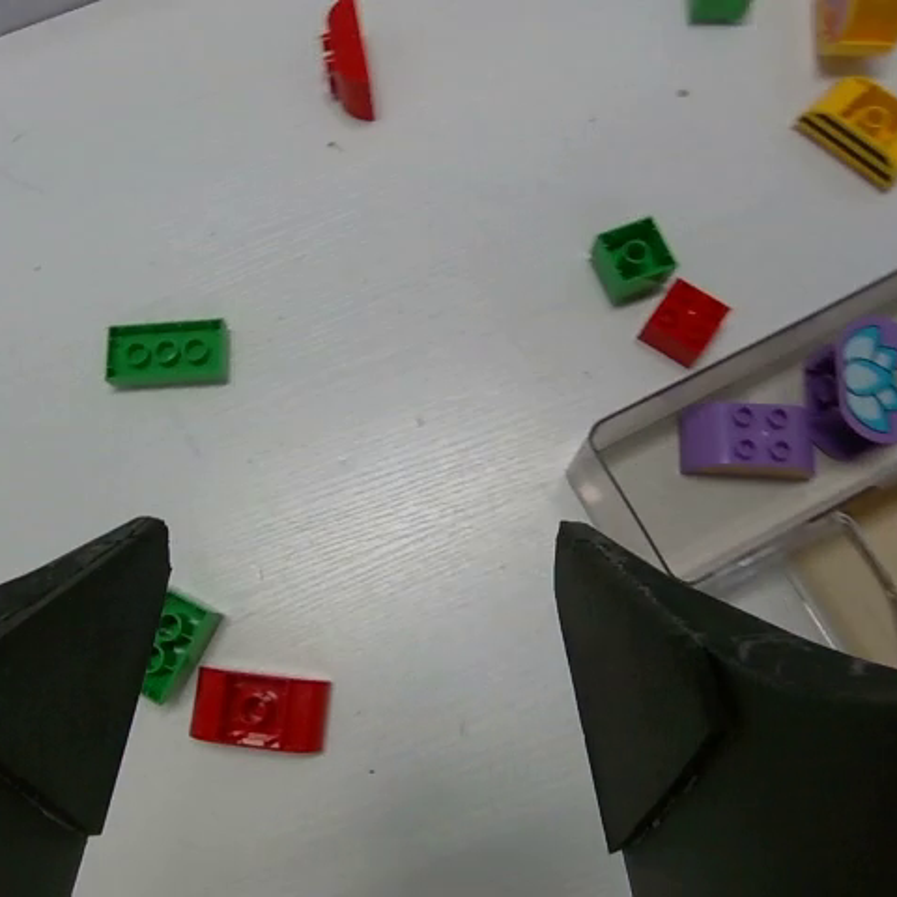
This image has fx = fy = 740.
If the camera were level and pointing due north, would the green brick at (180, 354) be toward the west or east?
west

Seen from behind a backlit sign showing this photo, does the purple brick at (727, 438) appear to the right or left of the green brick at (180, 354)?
left

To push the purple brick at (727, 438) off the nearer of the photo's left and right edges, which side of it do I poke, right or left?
left

